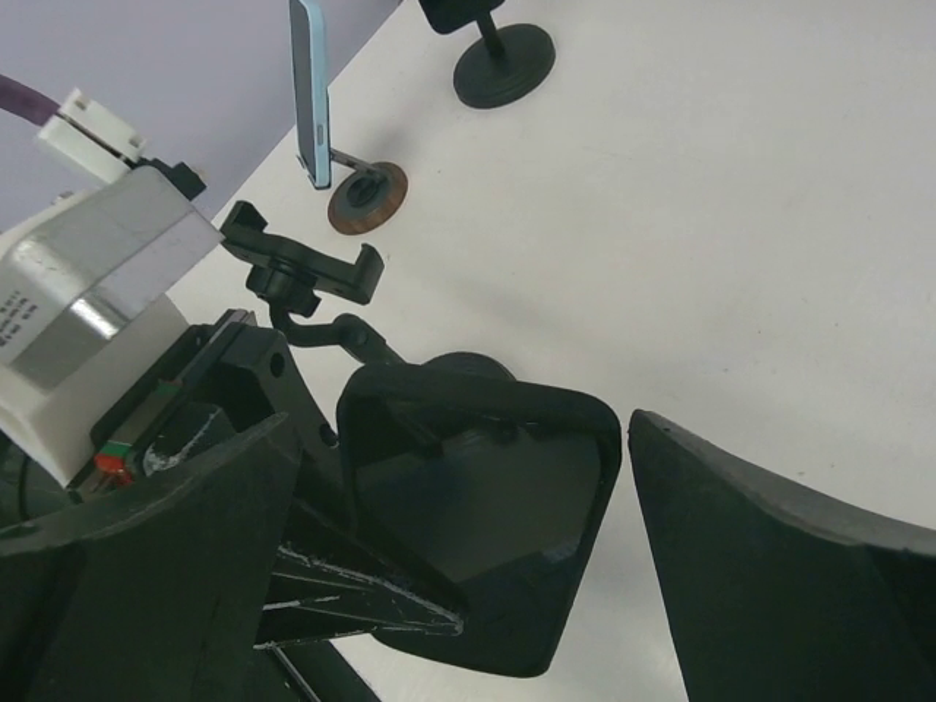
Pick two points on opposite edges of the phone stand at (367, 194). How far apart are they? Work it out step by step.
Real span ~ 7.1 cm
Edges: (366, 231), (369, 164)
Span in pixels = sqrt((369 - 366)**2 + (231 - 164)**2) = 67 px
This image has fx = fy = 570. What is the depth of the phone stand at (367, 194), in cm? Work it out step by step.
Distance from the camera = focal length * real span / span in pixels = 570 * 7.1 / 67 = 60.4 cm
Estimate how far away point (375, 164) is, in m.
0.615
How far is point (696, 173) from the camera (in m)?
0.453
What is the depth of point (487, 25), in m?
0.558
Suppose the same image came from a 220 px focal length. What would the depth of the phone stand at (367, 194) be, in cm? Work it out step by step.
Distance from the camera = focal length * real span / span in pixels = 220 * 7.1 / 67 = 23.3 cm
